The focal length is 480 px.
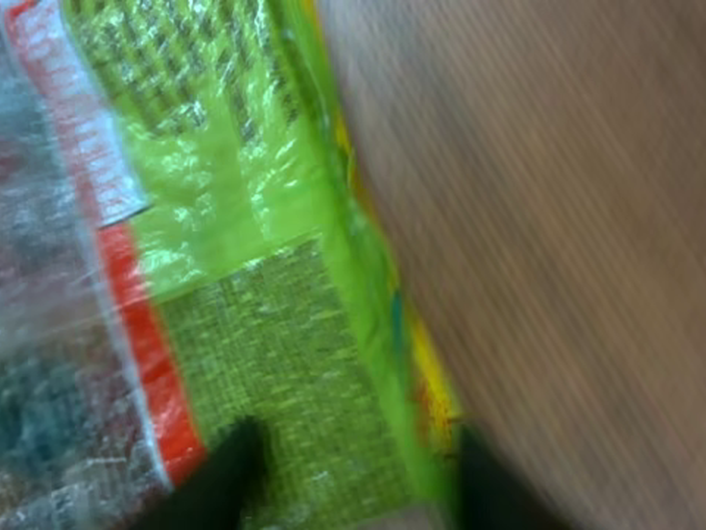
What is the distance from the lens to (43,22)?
0.10 m

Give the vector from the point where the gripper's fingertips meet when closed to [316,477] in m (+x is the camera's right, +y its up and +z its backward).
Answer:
(-0.007, -0.008, 0.000)

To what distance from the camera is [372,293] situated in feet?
0.31

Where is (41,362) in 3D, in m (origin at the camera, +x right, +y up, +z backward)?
(-0.065, -0.021, -0.100)

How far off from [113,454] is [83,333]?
2.6cm

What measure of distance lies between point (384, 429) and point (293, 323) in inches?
1.10

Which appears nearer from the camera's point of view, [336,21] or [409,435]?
[409,435]

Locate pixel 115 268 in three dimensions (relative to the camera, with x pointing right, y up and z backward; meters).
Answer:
(-0.049, -0.001, -0.099)

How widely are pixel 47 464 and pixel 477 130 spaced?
0.12 meters

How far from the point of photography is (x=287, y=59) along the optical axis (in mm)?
94

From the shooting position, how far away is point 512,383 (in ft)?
0.37

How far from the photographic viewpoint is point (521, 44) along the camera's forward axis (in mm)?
115

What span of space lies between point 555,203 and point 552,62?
0.113ft

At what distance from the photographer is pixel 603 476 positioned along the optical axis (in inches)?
4.38

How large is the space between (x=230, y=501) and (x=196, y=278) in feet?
0.15

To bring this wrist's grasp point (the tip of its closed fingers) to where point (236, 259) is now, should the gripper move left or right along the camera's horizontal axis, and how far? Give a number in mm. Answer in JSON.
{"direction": "left", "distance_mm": 23}

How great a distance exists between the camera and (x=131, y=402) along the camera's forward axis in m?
0.10

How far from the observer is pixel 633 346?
0.11 metres

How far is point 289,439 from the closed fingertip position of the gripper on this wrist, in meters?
0.01

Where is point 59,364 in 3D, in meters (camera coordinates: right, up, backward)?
(-0.061, -0.021, -0.099)

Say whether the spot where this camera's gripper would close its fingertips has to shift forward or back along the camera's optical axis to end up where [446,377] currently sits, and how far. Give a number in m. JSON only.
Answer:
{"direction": "forward", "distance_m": 0.019}

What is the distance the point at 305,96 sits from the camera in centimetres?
9.5

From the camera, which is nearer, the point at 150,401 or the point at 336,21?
the point at 150,401

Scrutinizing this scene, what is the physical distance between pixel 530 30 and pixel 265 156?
2.89 inches
